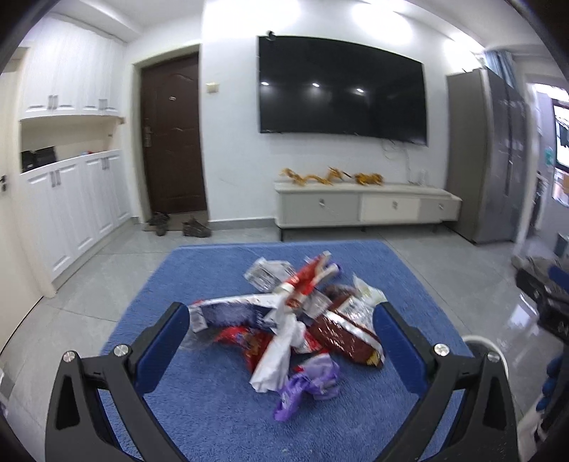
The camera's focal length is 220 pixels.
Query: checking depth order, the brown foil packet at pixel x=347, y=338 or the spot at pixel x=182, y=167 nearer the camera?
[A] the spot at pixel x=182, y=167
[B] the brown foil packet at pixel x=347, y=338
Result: B
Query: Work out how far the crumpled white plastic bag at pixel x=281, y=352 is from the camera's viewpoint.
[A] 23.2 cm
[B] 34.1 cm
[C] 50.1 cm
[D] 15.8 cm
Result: A
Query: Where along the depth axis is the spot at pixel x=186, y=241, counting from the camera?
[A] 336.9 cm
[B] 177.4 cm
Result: B
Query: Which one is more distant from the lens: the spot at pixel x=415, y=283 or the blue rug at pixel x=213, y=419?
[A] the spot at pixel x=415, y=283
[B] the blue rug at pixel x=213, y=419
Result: A
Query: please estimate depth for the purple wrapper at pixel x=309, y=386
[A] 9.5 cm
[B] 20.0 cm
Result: B
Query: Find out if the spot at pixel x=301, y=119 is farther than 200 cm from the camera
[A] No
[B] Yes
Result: A
